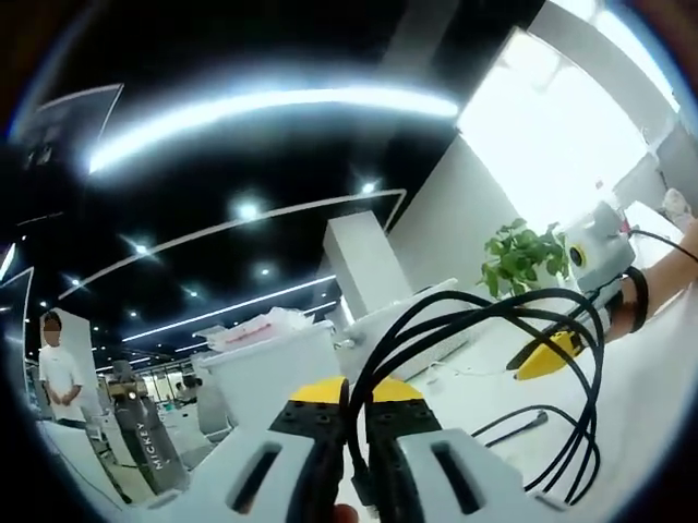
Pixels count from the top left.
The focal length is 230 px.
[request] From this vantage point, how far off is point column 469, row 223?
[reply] About 2.83 m from the camera.
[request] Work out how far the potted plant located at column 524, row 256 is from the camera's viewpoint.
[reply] About 0.69 m.
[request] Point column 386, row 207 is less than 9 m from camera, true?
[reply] Yes.
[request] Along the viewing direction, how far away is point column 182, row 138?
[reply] About 1.47 m from the camera.
